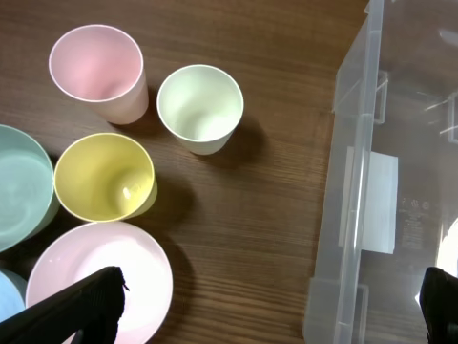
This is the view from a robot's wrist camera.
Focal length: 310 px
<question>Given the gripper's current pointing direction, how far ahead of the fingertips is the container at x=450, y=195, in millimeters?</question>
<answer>Approx. 280 millimeters.</answer>
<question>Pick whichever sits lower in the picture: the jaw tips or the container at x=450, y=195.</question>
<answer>In the picture, the jaw tips appear lower than the container at x=450, y=195.</answer>
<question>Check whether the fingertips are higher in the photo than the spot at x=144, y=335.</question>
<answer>Yes.</answer>
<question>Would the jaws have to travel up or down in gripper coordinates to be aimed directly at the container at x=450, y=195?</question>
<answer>In gripper coordinates, the vertical direction toward the container at x=450, y=195 is down.</answer>
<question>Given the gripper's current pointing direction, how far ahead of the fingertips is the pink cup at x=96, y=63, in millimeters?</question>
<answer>Approx. 265 millimeters.</answer>
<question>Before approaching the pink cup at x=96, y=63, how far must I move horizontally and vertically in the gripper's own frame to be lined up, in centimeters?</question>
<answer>To center the pink cup at x=96, y=63 on the tool axis, the gripper moves 18.4 centimeters left and 3.4 centimeters up.</answer>
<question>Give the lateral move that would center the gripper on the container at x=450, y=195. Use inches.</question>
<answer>9.1 inches right.</answer>
